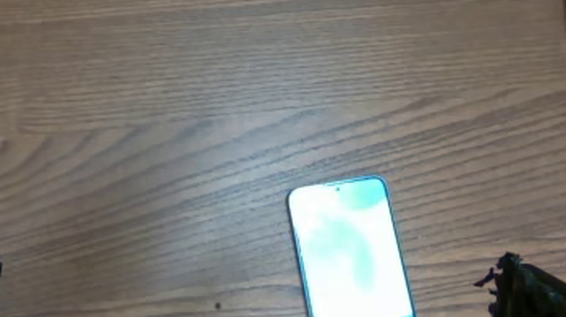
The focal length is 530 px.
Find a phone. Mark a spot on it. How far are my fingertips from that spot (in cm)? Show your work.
Where the fingertips would meet: at (245, 285), depth ≈ 9.5 cm
Phone: at (340, 211), depth ≈ 38.5 cm
Ahead = object depth − fingertip depth = 38.5 − 9.5 = 29.0 cm
Right of the fingertips ≈ 6.7 cm
Down from the fingertips ≈ 4.8 cm
Straight-line distance = √(ahead² + right² + down²) = √(29.0² + 6.7² + 4.8²) = 30.1 cm
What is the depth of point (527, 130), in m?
0.43
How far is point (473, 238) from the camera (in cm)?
40.0
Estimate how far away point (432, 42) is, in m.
0.44
